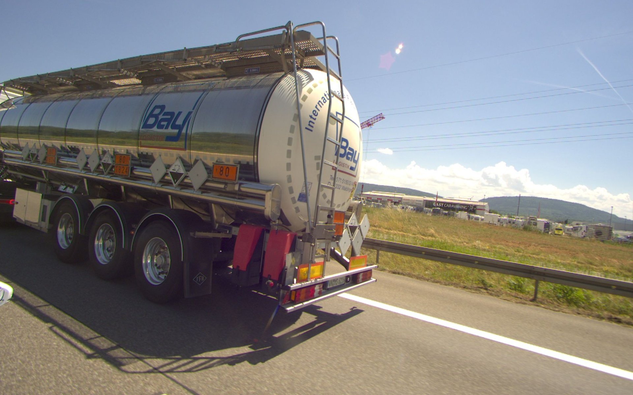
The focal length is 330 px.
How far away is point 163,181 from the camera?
174 inches

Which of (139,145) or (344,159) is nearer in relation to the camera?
(344,159)

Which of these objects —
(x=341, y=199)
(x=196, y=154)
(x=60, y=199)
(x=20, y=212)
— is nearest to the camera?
(x=341, y=199)

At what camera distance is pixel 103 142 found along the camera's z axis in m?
5.52

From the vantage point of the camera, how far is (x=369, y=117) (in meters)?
3.13

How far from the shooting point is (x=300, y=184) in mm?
3161

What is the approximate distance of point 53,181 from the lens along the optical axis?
7.31m

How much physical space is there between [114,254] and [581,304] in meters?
10.9

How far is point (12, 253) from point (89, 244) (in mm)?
1926

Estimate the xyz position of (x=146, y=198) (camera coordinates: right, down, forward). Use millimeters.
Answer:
(-3114, -133, 5914)

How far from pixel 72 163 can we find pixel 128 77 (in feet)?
6.29

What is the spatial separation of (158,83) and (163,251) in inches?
122

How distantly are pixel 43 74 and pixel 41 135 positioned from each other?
68.6 inches

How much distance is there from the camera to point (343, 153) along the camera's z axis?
3.16m

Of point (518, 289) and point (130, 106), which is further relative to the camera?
point (518, 289)

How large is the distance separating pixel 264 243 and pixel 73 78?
656cm

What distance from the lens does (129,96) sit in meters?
6.35

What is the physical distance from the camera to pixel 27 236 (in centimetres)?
743

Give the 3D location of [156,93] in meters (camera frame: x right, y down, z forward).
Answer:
(-2.93, -1.98, 5.92)

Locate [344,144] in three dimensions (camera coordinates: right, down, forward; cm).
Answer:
(25, -58, 316)

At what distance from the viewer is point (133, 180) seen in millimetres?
4761

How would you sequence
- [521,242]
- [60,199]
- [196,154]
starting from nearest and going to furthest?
[196,154]
[60,199]
[521,242]

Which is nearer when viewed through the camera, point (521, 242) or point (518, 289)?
point (518, 289)
